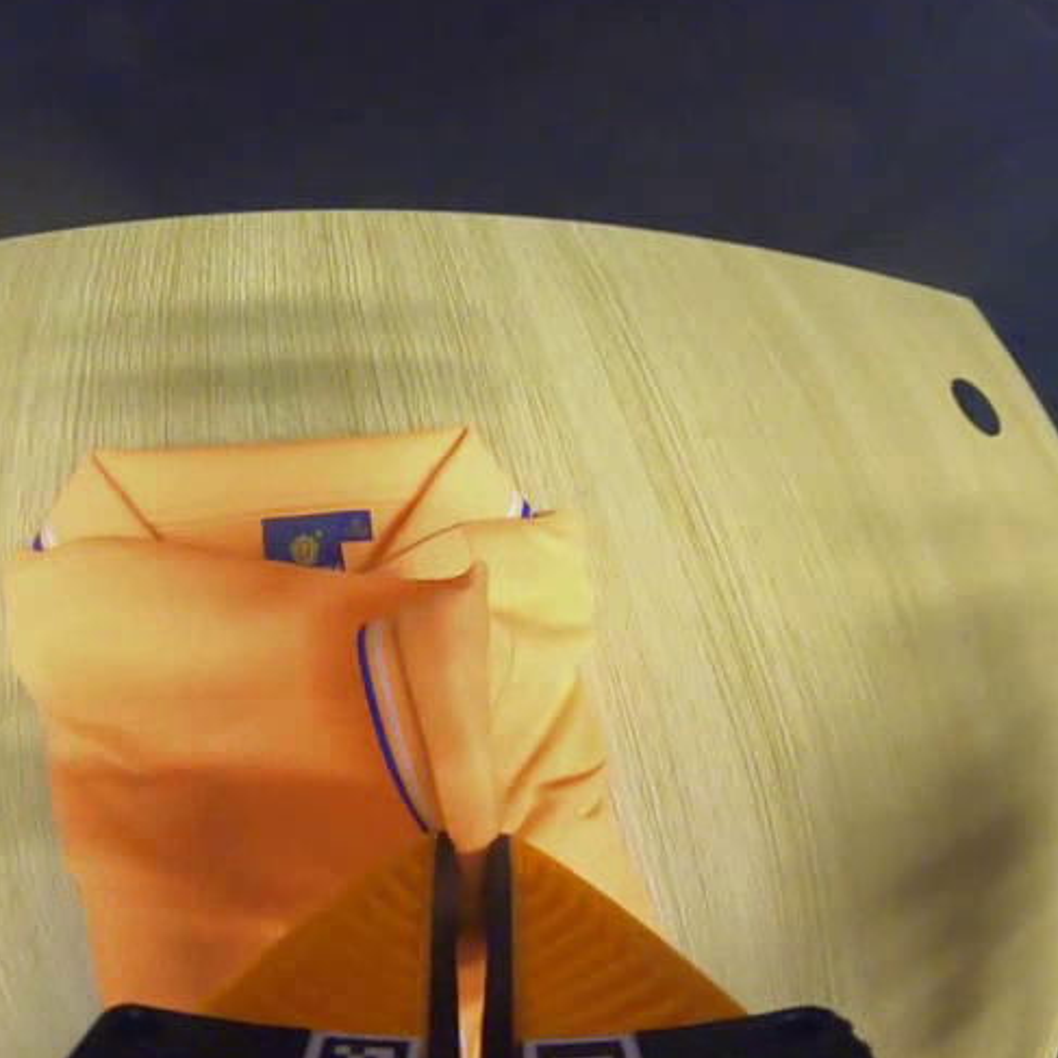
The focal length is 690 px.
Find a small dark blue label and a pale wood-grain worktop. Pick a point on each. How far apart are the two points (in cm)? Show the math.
Small dark blue label: pixel (316, 537), depth ≈ 25.5 cm
Pale wood-grain worktop: pixel (817, 631), depth ≈ 29.2 cm
Difference across the image ≈ 22.4 cm
Depth difference = 29.2 - 25.5 = 3.7 cm
Straight-line distance = sqrt(difference across the image^2 + depth difference^2) = sqrt(22.4^2 + 3.7^2) = 22.7 cm
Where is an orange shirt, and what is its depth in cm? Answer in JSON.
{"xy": [253, 718], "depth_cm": 21.1}
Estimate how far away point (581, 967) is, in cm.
9.3
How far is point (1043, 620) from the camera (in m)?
0.336
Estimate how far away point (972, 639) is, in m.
0.314
